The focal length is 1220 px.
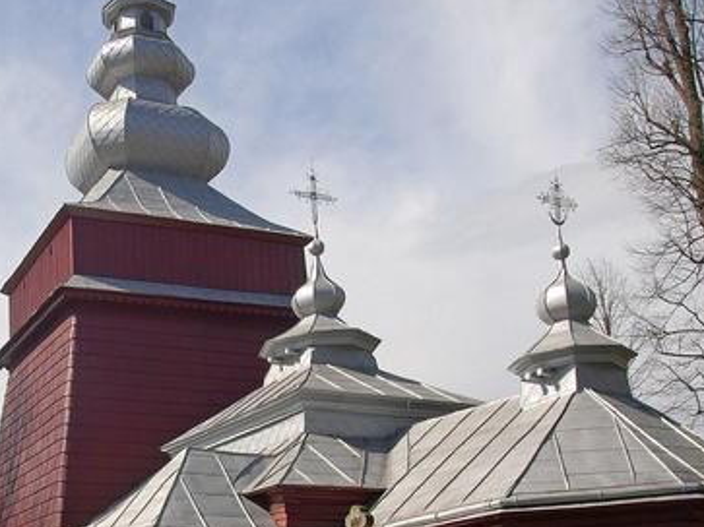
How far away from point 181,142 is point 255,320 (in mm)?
5188

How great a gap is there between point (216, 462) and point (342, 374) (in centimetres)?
387

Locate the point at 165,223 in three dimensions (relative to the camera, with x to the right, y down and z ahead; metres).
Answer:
(-3.97, -0.85, 25.89)

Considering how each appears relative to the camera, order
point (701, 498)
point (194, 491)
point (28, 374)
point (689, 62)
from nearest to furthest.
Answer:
point (701, 498) → point (194, 491) → point (689, 62) → point (28, 374)

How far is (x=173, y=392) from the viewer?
24.1m

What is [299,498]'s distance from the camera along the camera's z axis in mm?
17939

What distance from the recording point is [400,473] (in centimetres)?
1871

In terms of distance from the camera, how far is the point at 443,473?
56.5 ft

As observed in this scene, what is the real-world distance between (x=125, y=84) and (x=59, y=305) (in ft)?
25.2

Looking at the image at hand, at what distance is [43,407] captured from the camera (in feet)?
80.7

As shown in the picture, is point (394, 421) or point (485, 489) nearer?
point (485, 489)

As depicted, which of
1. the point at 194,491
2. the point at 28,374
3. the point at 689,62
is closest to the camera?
the point at 194,491

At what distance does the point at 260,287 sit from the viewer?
26.7 m

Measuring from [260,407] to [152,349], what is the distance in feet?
14.1

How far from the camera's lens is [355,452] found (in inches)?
776

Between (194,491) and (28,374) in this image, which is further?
(28,374)

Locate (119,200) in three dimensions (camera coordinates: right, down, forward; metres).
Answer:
(-5.08, -1.38, 26.49)

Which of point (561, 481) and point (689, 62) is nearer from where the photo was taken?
point (561, 481)

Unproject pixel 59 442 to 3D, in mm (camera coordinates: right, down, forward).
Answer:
(-5594, 3423, 22875)

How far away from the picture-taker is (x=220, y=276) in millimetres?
26237

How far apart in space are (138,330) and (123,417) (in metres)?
1.95

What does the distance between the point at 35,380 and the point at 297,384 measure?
7.70m

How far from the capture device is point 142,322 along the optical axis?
24.5 meters
